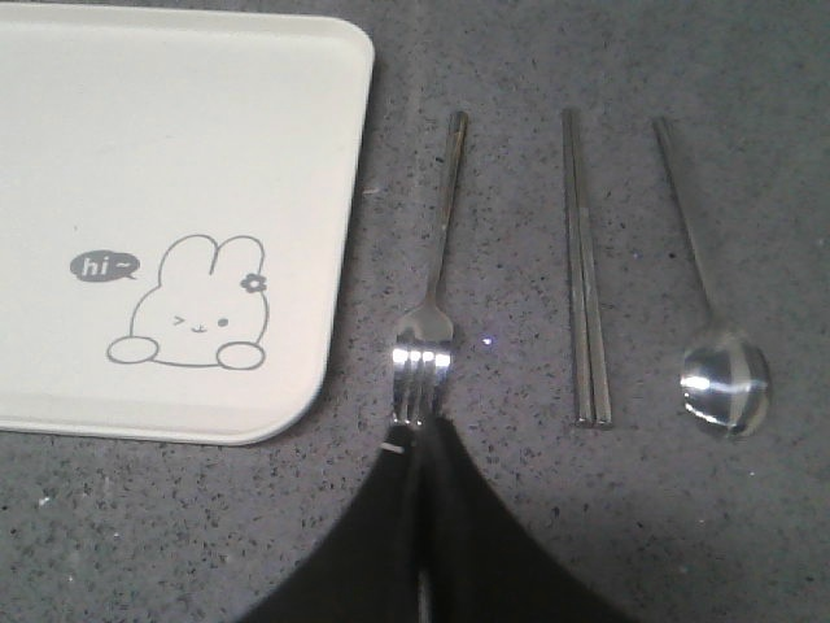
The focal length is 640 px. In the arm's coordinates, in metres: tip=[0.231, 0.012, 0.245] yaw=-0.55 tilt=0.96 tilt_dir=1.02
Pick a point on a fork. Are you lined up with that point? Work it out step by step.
Fork: pixel (422, 353)
Where the gripper would land, going straight down: (428, 602)
Offset right in the picture: about -0.001 m
Offset up in the picture: about 0.097 m
Picture right, in the arm's axes = (cos(yaw), sin(yaw)) = (cos(-0.55), sin(-0.55)) = (0.853, -0.523)
Picture up, in the arm's axes = (-sin(yaw), cos(yaw)) = (0.523, 0.853)
Move = offset right * picture right + offset up * picture up = -0.001 * (0.853, -0.523) + 0.097 * (0.523, 0.853) = (0.050, 0.083) m
Target = tip + move = (0.231, 0.012) + (0.050, 0.083) = (0.281, 0.095) m
Length of the move = sqrt(0.050^2 + 0.083^2) = 0.097 m
Lined up (within 0.02 m)? 0.097 >= 0.02, so no
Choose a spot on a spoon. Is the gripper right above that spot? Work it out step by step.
Spoon: pixel (724, 375)
Where the gripper would land, going straight down: (428, 602)
Offset right in the picture: about 0.126 m
Offset up in the picture: about 0.085 m
Picture right, in the arm's axes = (cos(yaw), sin(yaw)) = (cos(-0.55), sin(-0.55)) = (0.853, -0.523)
Picture up, in the arm's axes = (-sin(yaw), cos(yaw)) = (0.523, 0.853)
Move = offset right * picture right + offset up * picture up = 0.126 * (0.853, -0.523) + 0.085 * (0.523, 0.853) = (0.152, 0.007) m
Target = tip + move = (0.231, 0.012) + (0.152, 0.007) = (0.383, 0.019) m
Length of the move = sqrt(0.152^2 + 0.007^2) = 0.152 m
Lined up (within 0.02 m)? 0.152 >= 0.02, so no
